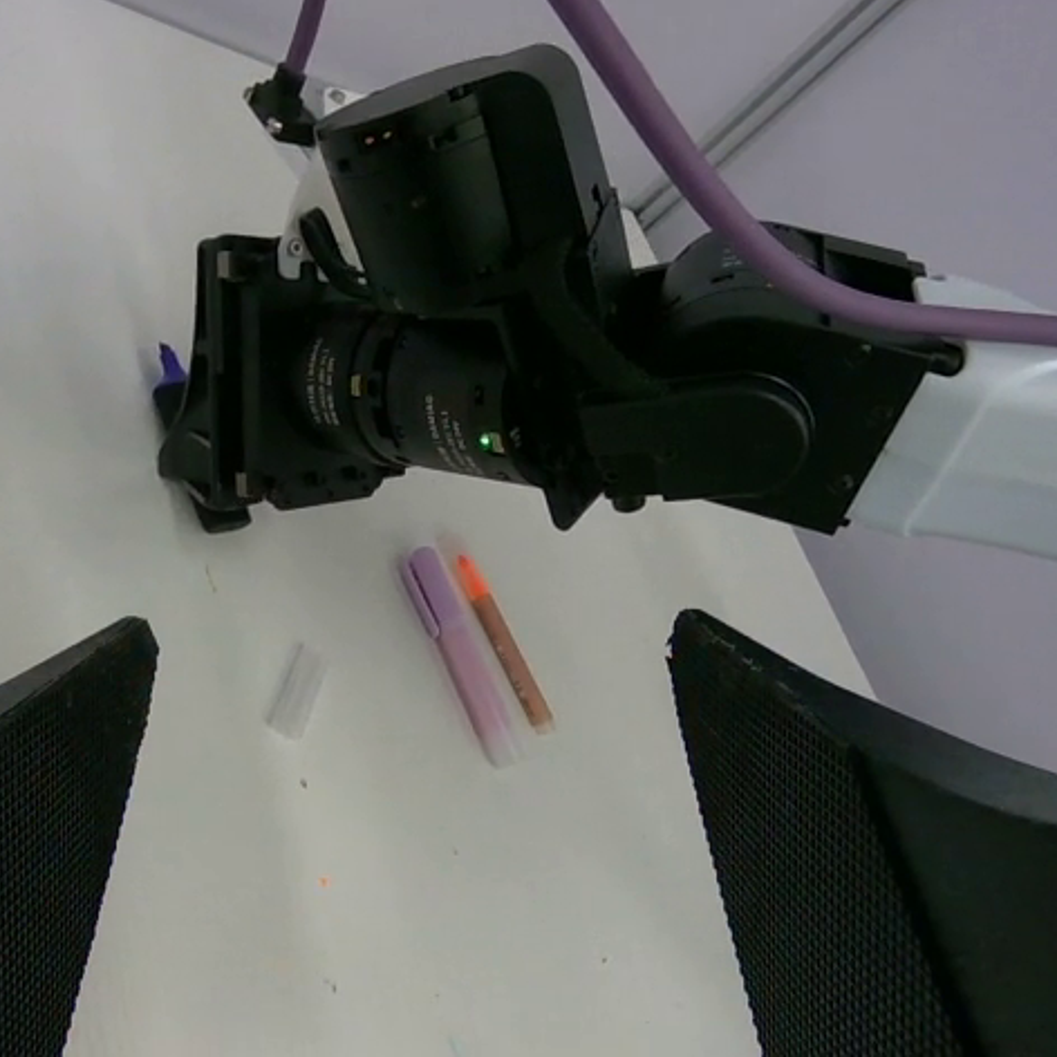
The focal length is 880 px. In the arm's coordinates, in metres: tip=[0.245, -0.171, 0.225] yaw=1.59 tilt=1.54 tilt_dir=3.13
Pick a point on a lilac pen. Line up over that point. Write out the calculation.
Lilac pen: pixel (426, 576)
Where the gripper would land: (27, 898)
Gap right in the image ≈ 0.151 m
Gap up in the image ≈ 0.175 m
Image right, in the arm's axes = (cos(yaw), sin(yaw)) = (cos(1.59), sin(1.59)) = (-0.019, 1.000)
Image up, in the arm's axes = (-sin(yaw), cos(yaw)) = (-1.000, -0.019)
Move = gap right × image right + gap up × image up = 0.151 × (-0.019, 1.000) + 0.175 × (-1.000, -0.019) = (-0.178, 0.148) m
New position = tip + move = (0.245, -0.171) + (-0.178, 0.148) = (0.067, -0.023) m
Length of the move = √((-0.178)² + 0.148²) = 0.231 m
Lined up before moving (within 0.02 m)? 0.231 ≥ 0.02, so no
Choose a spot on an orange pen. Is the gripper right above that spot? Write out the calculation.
Orange pen: pixel (516, 666)
Where the gripper would land: (27, 898)
Gap right in the image ≈ 0.218 m
Gap up in the image ≈ 0.148 m
Image right, in the arm's axes = (cos(yaw), sin(yaw)) = (cos(1.59), sin(1.59)) = (-0.019, 1.000)
Image up, in the arm's axes = (-sin(yaw), cos(yaw)) = (-1.000, -0.019)
Move = gap right × image right + gap up × image up = 0.218 × (-0.019, 1.000) + 0.148 × (-1.000, -0.019) = (-0.152, 0.215) m
New position = tip + move = (0.245, -0.171) + (-0.152, 0.215) = (0.093, 0.044) m
Length of the move = √((-0.152)² + 0.215²) = 0.263 m
Lined up (within 0.02 m)? 0.263 ≥ 0.02, so no
